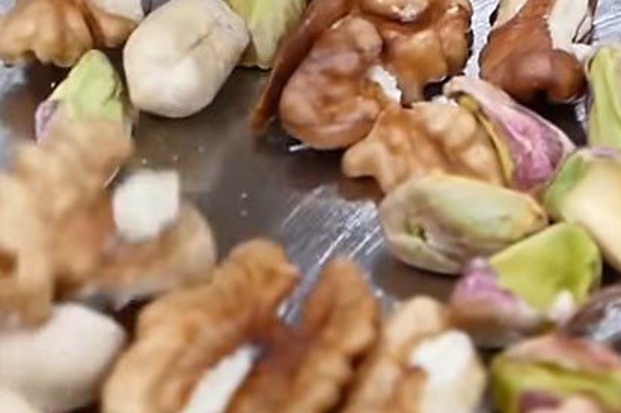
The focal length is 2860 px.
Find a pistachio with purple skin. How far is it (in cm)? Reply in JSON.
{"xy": [526, 285], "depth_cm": 30.9}
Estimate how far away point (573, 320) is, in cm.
30.9
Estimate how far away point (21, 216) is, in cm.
30.6
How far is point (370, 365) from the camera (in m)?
0.298
